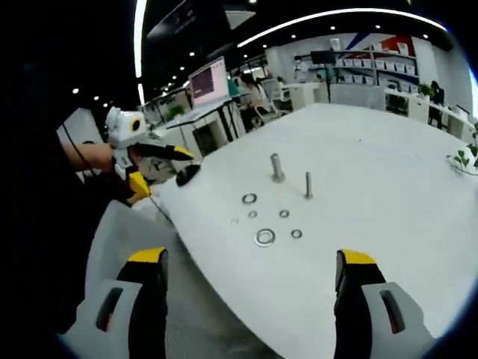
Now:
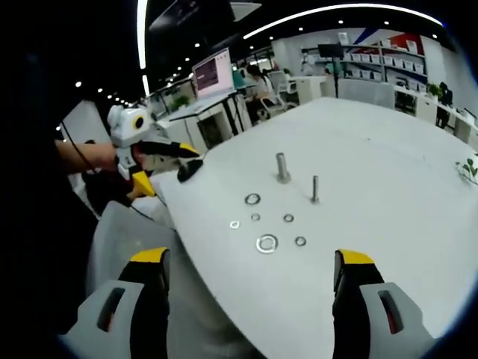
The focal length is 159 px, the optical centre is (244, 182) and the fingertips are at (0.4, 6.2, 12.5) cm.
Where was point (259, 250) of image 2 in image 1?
[257, 243]
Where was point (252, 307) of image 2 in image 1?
[254, 298]
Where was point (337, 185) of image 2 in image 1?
[329, 182]
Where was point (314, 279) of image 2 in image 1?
[312, 268]
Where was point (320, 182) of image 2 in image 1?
[312, 178]
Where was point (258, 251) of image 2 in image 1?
[256, 245]
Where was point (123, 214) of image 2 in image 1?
[123, 214]
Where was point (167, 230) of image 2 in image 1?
[166, 231]
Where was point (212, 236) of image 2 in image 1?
[212, 234]
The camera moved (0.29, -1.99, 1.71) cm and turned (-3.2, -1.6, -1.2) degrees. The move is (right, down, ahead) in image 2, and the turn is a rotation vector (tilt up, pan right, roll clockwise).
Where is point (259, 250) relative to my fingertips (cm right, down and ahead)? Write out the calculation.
Match in image 1: (257, 243)
Lens distortion: small
Without the rotation = (257, 243) rotated by (3.2, 1.6, 1.2) degrees = (260, 233)
Shift in y = 233 − 250 = -17 px
Pixels from centre = 233 − 182 = 51 px
Depth = (focal length × move down − pixels from centre × move ahead) ÷ shift = (159 × (-1.99) − 51 × 1.71) ÷ (-17) = (-316.41 − 87.21) ÷ (-17) = -403.62 ÷ (-17) = 23.7 cm
Right of the camera ≈ 2.4 cm
Down from the camera ≈ 10.7 cm
Offset = (right, down, depth) − fingertips = (2.4, 10.7, 23.7) − (0.4, 6.2, 12.5) = (2.0, 4.5, 11.2) cm
Between the fingers? no
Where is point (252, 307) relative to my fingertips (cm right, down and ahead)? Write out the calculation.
Match in image 1: (254, 298)
Lens distortion: too large to triangulate
Estimated depth ≈ 16.9 cm
Right of the camera ≈ 1.1 cm
Down from the camera ≈ 17.2 cm
Offset = (right, down, depth) − fingertips = (1.1, 17.2, 16.9) − (0.4, 6.2, 12.5) = (0.7, 11.0, 4.4) cm
Between the fingers? no
